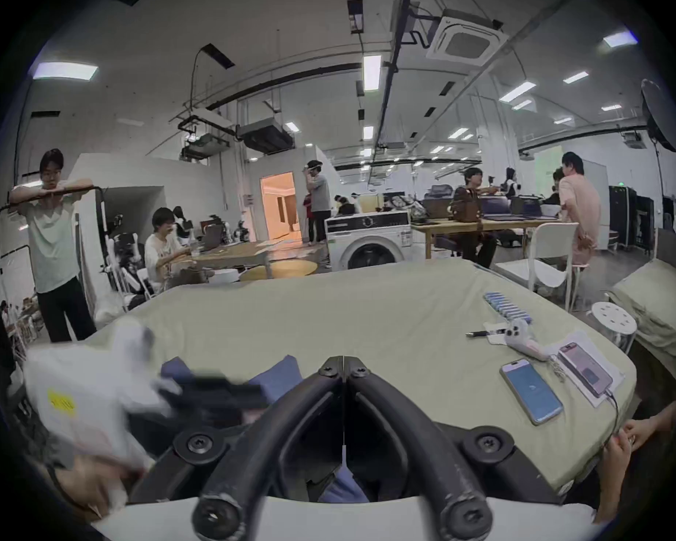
**Who's closer to the camera, the surface at (x=453, y=218) or the surface at (x=262, y=99)?**
the surface at (x=453, y=218)

**Who's closer to the camera, the surface at (x=239, y=225) or the surface at (x=440, y=104)?**
the surface at (x=239, y=225)

**Who's closer to the camera, the surface at (x=221, y=153) or the surface at (x=418, y=291)?**
the surface at (x=418, y=291)

**depth from camera for the surface at (x=167, y=360)
Round it.**
approx. 0.4 m

